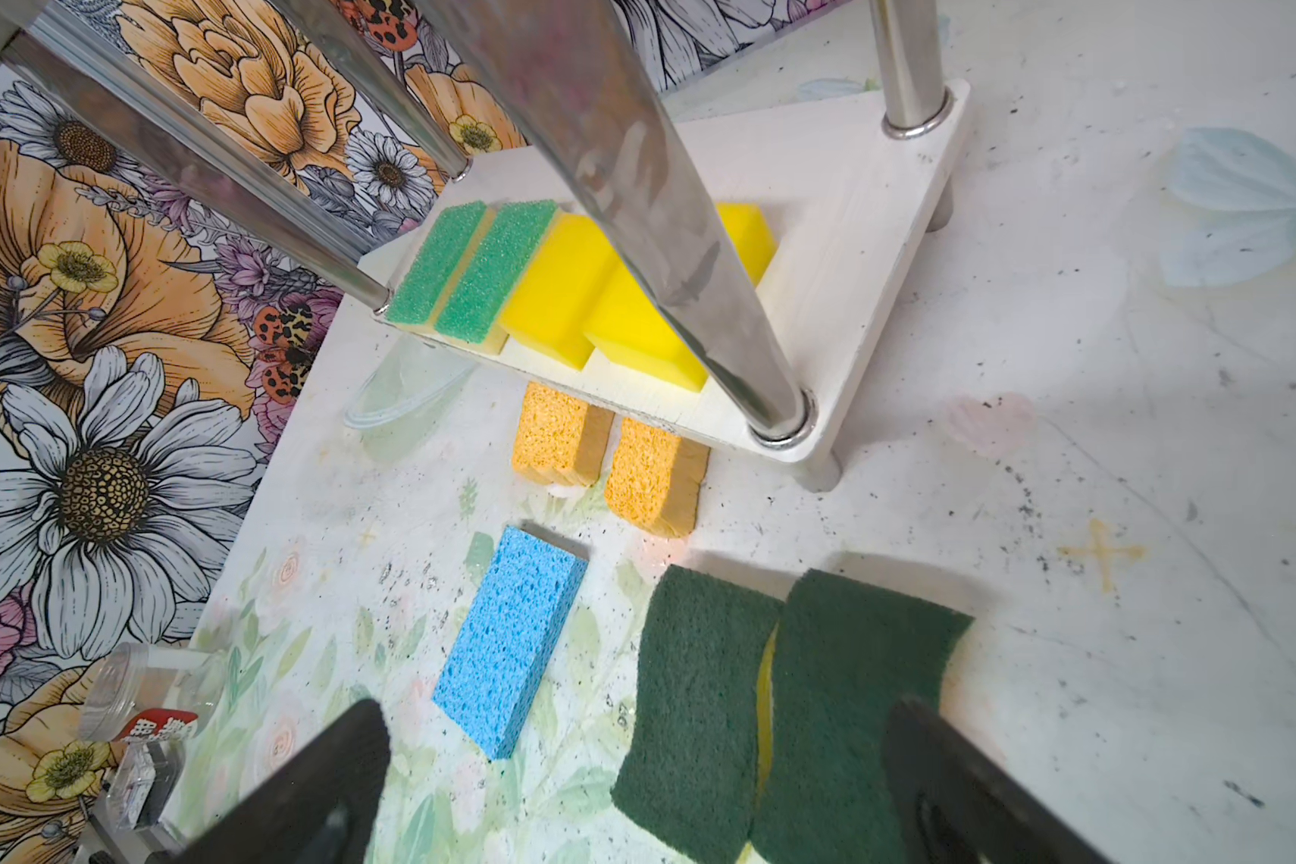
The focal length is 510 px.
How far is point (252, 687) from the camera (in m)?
0.506
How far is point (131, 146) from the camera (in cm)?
38.1
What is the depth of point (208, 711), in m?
0.530
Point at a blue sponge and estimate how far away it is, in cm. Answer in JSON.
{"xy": [500, 653], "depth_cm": 32.6}
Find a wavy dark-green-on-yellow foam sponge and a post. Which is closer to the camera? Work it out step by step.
Wavy dark-green-on-yellow foam sponge: pixel (687, 774), depth ≈ 23.0 cm
Post: pixel (525, 16), depth ≈ 9.5 cm
Comparison: 9.5 < 23.0
Closer to the camera: post
